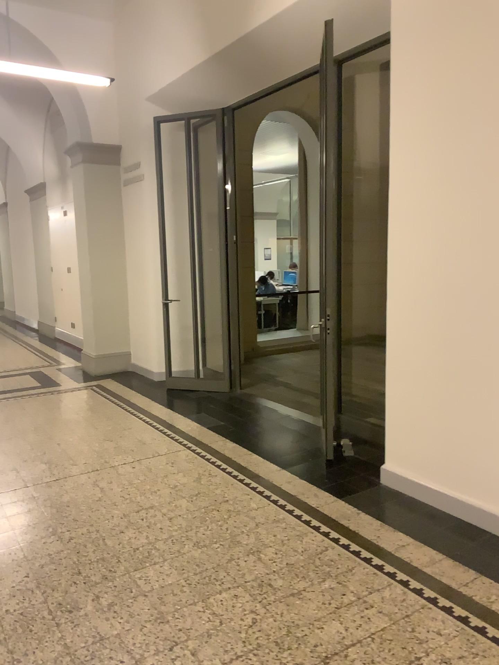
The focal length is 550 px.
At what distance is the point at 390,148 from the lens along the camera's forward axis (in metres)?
3.41

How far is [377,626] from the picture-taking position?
90.7 inches

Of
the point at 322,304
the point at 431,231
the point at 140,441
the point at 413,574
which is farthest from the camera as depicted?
the point at 322,304

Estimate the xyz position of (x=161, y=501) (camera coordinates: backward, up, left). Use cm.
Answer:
(-348, -111, 55)

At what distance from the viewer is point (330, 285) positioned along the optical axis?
476 cm

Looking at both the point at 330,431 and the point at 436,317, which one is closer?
the point at 436,317

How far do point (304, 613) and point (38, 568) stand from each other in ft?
4.39

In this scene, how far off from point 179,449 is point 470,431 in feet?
7.36

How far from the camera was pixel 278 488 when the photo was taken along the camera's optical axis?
3.64 m

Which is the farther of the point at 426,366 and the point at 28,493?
the point at 28,493

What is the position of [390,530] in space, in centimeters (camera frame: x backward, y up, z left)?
(-307, -114, -79)

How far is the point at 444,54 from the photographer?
306cm

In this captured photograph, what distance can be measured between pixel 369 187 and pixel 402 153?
1.52 meters

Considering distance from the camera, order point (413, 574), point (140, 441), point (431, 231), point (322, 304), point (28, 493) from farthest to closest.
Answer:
point (322, 304), point (140, 441), point (28, 493), point (431, 231), point (413, 574)

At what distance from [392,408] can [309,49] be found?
301 centimetres

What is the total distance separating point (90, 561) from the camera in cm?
281

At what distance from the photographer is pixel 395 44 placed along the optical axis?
3.34 metres

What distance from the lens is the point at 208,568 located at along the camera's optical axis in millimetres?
2723

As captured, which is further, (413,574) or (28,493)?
(28,493)

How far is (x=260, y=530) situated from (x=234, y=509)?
30cm

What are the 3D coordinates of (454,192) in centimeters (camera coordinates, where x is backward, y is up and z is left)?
(-308, 74, -115)

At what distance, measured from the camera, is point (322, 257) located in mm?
4812

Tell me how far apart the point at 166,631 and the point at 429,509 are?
176 cm
